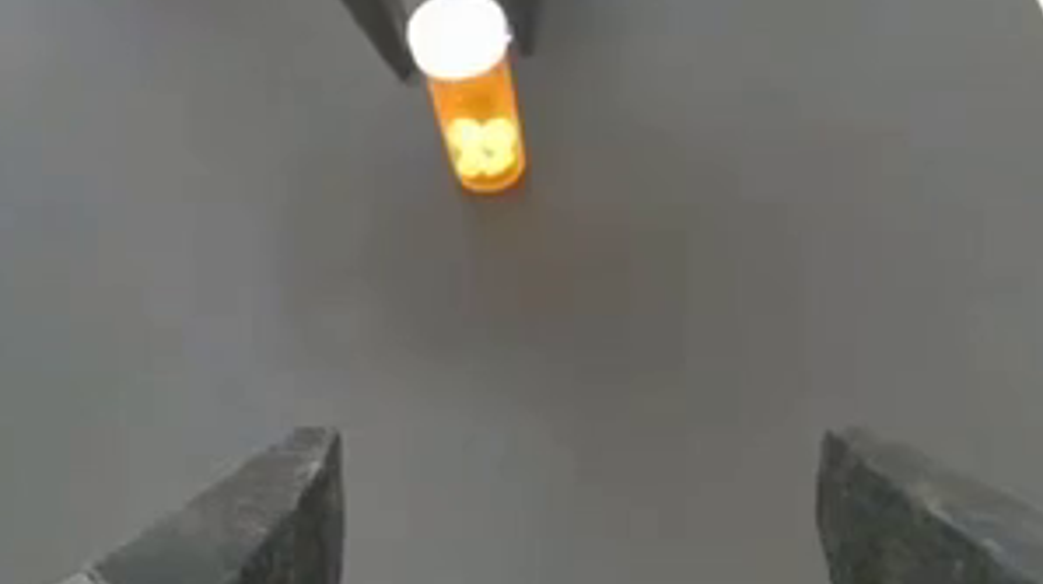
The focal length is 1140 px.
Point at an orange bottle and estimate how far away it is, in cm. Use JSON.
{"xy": [456, 29], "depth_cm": 30.1}
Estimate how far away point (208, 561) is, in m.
0.08
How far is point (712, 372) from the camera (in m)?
0.31
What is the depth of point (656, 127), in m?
0.35
